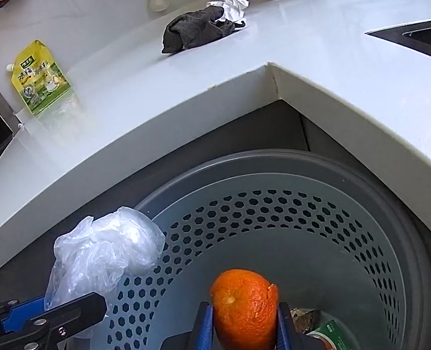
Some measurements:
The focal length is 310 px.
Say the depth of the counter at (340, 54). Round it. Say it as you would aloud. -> Twenty-one centimetres.
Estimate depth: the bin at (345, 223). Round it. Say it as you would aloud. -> Twenty-three centimetres.
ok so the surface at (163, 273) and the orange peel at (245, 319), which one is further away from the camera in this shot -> The surface at (163, 273).
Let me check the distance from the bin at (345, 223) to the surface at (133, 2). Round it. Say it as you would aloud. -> Seventy-three centimetres.
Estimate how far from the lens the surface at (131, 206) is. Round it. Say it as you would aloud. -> Twenty-nine centimetres.
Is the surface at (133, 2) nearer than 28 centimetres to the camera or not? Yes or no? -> No.
